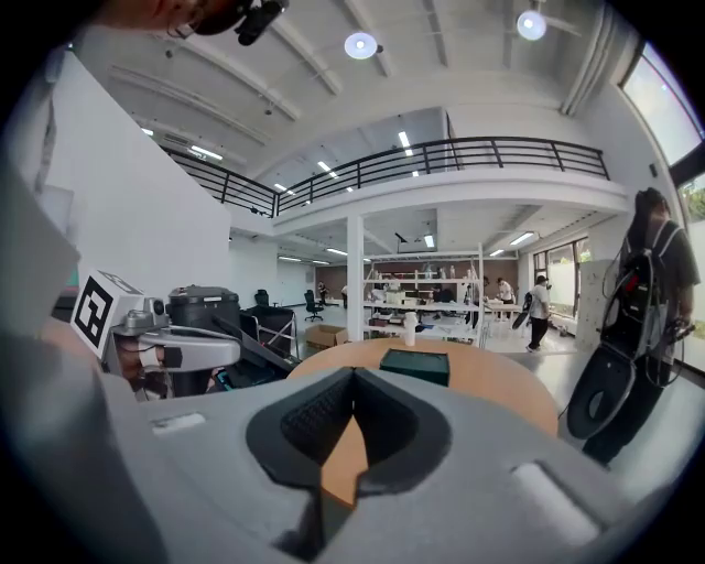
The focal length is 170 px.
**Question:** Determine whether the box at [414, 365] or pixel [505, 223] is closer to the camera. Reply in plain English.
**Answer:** Looking at the box at [414, 365] and pixel [505, 223], the camera sits closer to the box at [414, 365].

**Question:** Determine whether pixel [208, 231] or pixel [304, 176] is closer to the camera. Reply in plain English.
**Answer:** Looking at pixel [208, 231] and pixel [304, 176], the camera sits closer to pixel [208, 231].

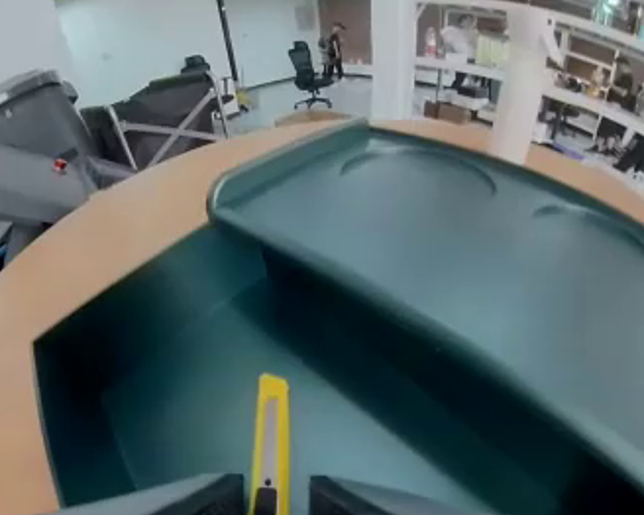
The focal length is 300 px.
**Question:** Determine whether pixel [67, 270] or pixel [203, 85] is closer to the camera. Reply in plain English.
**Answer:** Looking at pixel [67, 270] and pixel [203, 85], the camera sits closer to pixel [67, 270].

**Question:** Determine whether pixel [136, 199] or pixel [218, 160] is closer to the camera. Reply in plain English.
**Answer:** Looking at pixel [136, 199] and pixel [218, 160], the camera sits closer to pixel [136, 199].

